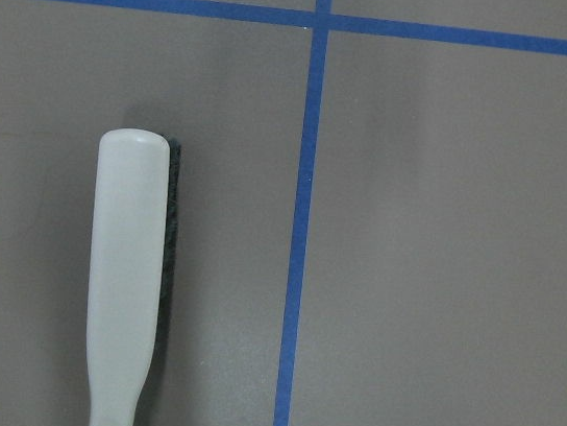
[request] What's the range from the camera to point column 197, row 118 (inches)? Answer in a sentence.
[reply] It's about 12.3 inches away.
[request] What distance is there between point column 248, row 178 and point column 223, row 114 (inches)? Tell me briefly.
[reply] Straight line: 1.7 inches.
[request] Tell me how far into the scene point column 223, row 114 sits, measured from the camera. (Unit: inches) Tell me briefly.
[reply] Looks like 12.3 inches.
[request] Is the camera more than 5 inches away from point column 239, row 363? True or false?
[reply] true
[request] Give the 3D distance separating point column 239, row 363 and point column 144, row 25. (Unit: inches) Tell me briefly.
[reply] Around 9.0 inches, point to point.
[request] camera to point column 144, row 25 distance pls
(Unit: inches) Answer in a sentence.
[reply] It's 12.0 inches away.
[request] What's the distance from my viewpoint to point column 248, row 178 (inches)? Answer in a sentence.
[reply] Its depth is about 12.4 inches.
[request] Distance of point column 564, row 309 from the lens (inches)? Answer in a sentence.
[reply] It's 13.1 inches away.
